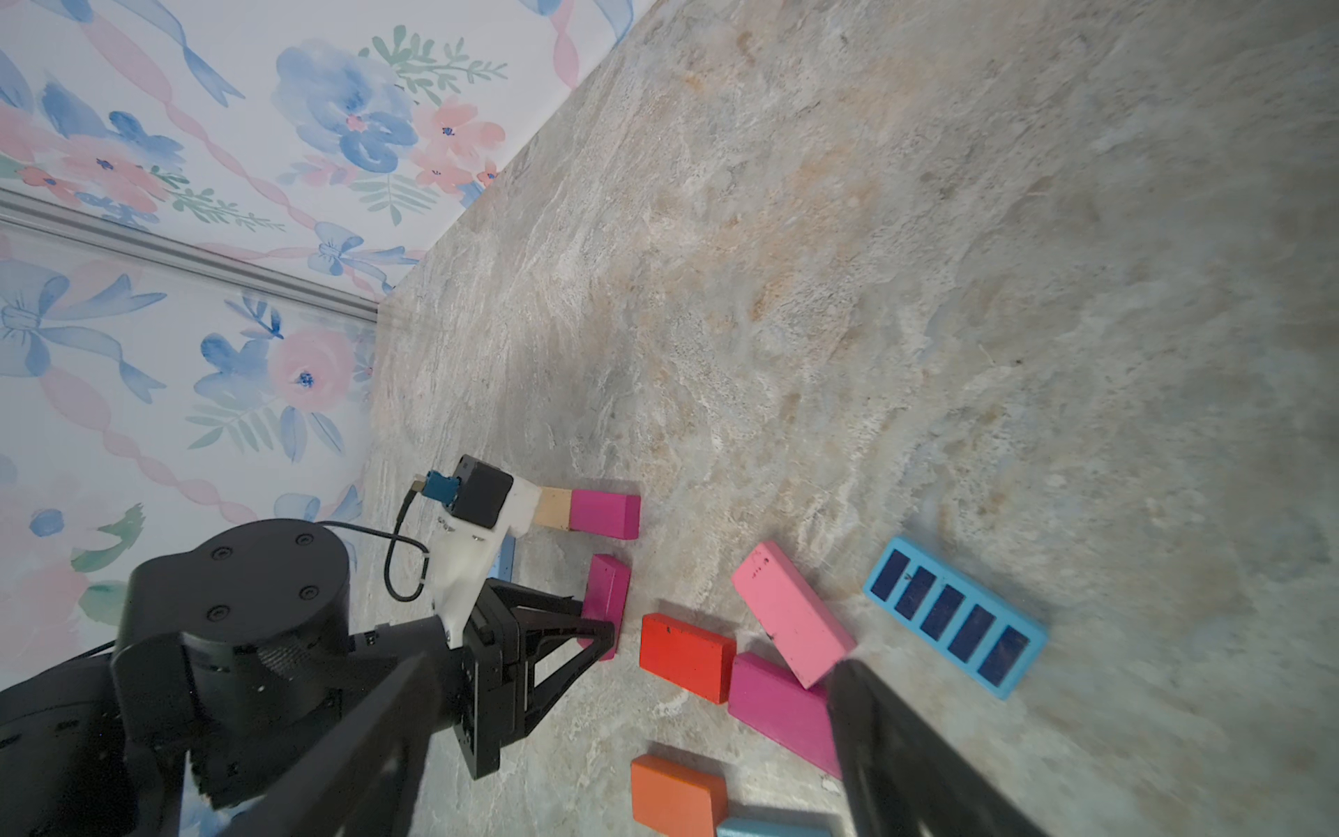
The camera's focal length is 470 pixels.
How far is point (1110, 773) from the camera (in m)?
0.165
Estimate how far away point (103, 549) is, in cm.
59.9
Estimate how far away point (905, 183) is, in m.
0.240
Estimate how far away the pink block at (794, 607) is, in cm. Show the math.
Real span ≈ 3.2 cm
Edges: (765, 631), (814, 592)
Span in the image = sqrt((814 - 765)^2 + (631 - 592)^2) = 63 px
Depth = focal length * real span / span in the image = 470 * 3.2 / 63 = 23.9 cm
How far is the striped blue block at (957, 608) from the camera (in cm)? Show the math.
Real span ≈ 3.0 cm
Edges: (932, 646), (975, 582)
Span in the image = sqrt((975 - 932)^2 + (646 - 582)^2) = 77 px
Depth = focal length * real span / span in the image = 470 * 3.0 / 77 = 18.3 cm
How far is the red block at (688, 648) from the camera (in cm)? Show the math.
Real span ≈ 3.4 cm
Edges: (676, 683), (696, 627)
Span in the image = sqrt((696 - 676)^2 + (683 - 627)^2) = 59 px
Depth = focal length * real span / span in the image = 470 * 3.4 / 59 = 27.1 cm
